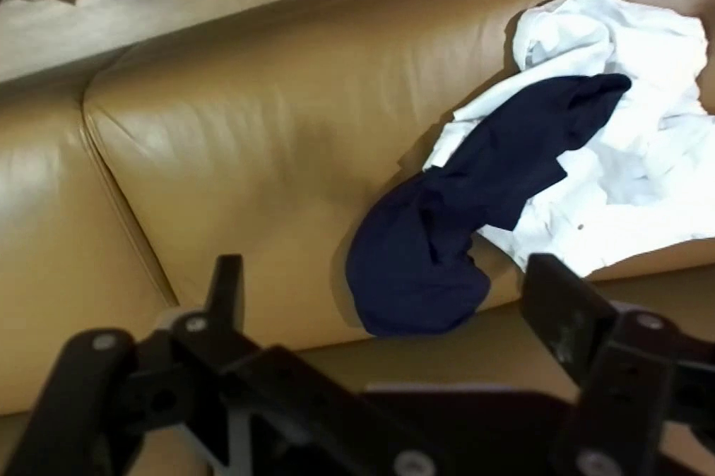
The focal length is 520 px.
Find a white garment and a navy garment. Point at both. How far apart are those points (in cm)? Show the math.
White garment: at (645, 198), depth: about 65.7 cm
Navy garment: at (419, 286), depth: about 62.0 cm
Difference in the image plane: about 31.4 cm
Depth difference = 65.7 - 62.0 = 3.7 cm
Straight-line distance = sqrt(difference in the image plane^2 + depth difference^2) = sqrt(31.4^2 + 3.7^2) = 31.6 cm
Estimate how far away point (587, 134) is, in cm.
55.4
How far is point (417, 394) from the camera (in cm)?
9.7
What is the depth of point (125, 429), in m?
0.11
